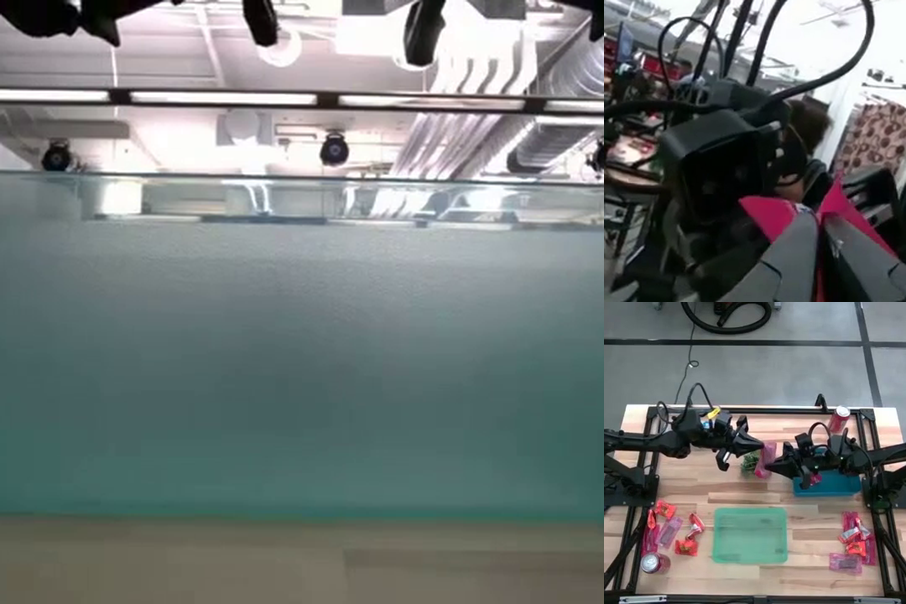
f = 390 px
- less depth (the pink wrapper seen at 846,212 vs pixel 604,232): pink wrapper seen at 846,212
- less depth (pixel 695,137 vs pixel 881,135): pixel 695,137
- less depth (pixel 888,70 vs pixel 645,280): pixel 645,280
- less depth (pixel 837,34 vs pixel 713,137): pixel 713,137
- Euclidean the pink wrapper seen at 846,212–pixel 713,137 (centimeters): 12
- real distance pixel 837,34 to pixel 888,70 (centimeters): 80
